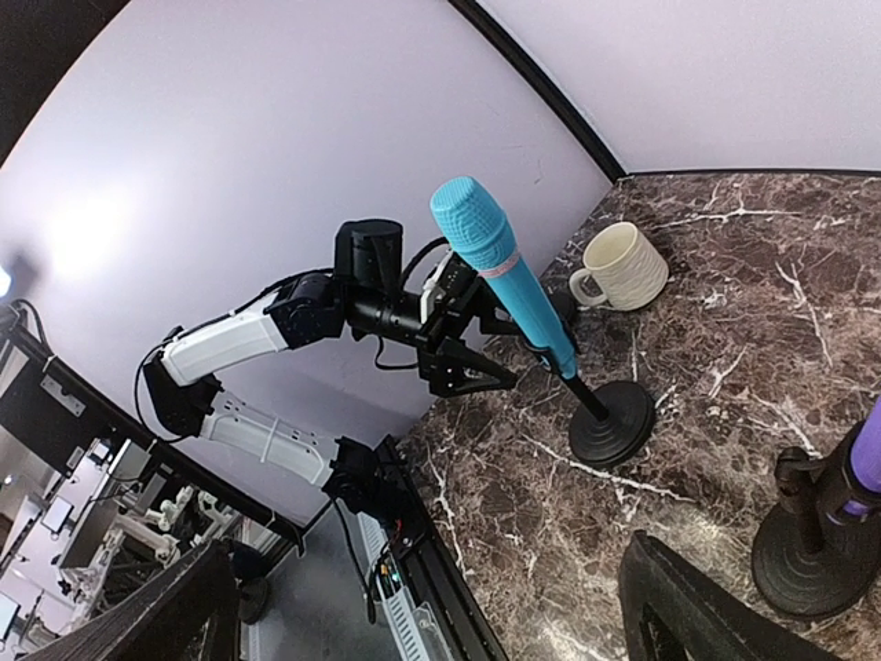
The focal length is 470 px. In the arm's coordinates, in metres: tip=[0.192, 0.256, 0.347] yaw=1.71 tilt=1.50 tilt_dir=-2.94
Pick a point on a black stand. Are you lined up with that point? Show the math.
Black stand: at (808, 551)
Spot straight below the gripper: below the picture
Offset right in the picture ~ 0.086 m
Offset up in the picture ~ 0.071 m
Picture right, in the arm's axes = (cos(yaw), sin(yaw)) = (cos(1.71), sin(1.71)) = (-0.139, 0.990)
Picture up, in the arm's axes = (-sin(yaw), cos(yaw)) = (-0.990, -0.139)
Move = offset right * picture right + offset up * picture up = 0.086 * (-0.139, 0.990) + 0.071 * (-0.990, -0.139) = (-0.082, 0.075) m
New position = tip + move = (0.192, 0.256) + (-0.082, 0.075) = (0.110, 0.331) m
Distance to move = sqrt((-0.082)**2 + 0.075**2) = 0.111 m
Lined up (within 0.02 m)? 0.111 >= 0.02, so no
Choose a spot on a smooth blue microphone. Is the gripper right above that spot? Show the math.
Smooth blue microphone: at (475, 226)
Spot straight below the gripper: below the picture
Offset right in the picture ~ 0.017 m
Offset up in the picture ~ 0.245 m
Picture right, in the arm's axes = (cos(yaw), sin(yaw)) = (cos(1.71), sin(1.71)) = (-0.139, 0.990)
Picture up, in the arm's axes = (-sin(yaw), cos(yaw)) = (-0.990, -0.139)
Move = offset right * picture right + offset up * picture up = 0.017 * (-0.139, 0.990) + 0.245 * (-0.990, -0.139) = (-0.245, -0.017) m
New position = tip + move = (0.192, 0.256) + (-0.245, -0.017) = (-0.053, 0.239) m
Distance to move = sqrt((-0.245)**2 + (-0.017)**2) = 0.246 m
Lined up (within 0.02 m)? 0.246 >= 0.02, so no
